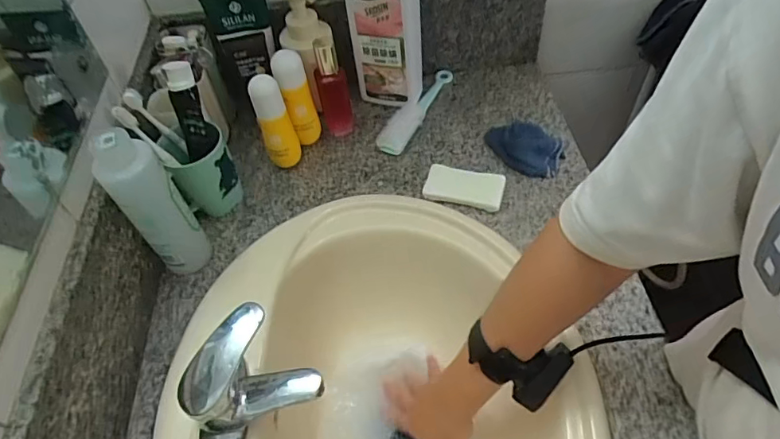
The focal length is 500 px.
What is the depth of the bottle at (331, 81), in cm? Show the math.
Edge pixels: (322, 38), (343, 135)
Physical size parallel to the image plane ≈ 14.6 cm
Apparent size = √((343 − 322)² + (135 − 38)²) = 99 px
Distance = focal length × physical size / apparent size = 500 × 14.6 / 99 = 73.7 cm
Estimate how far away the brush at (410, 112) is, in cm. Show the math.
Edge pixels: (441, 70), (383, 152)
Physical size parallel to the image plane ≈ 16.0 cm
Apparent size = √((441 − 383)² + (152 − 70)²) = 100 px
Distance = focal length × physical size / apparent size = 500 × 16.0 / 100 = 80.0 cm
